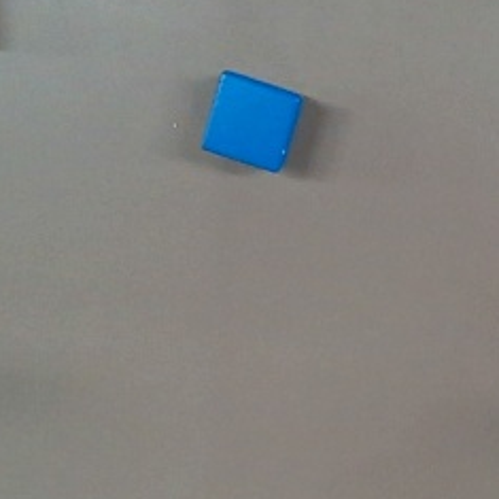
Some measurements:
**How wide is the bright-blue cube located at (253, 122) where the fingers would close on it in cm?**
4.9

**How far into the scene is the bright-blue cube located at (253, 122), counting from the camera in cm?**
49.7

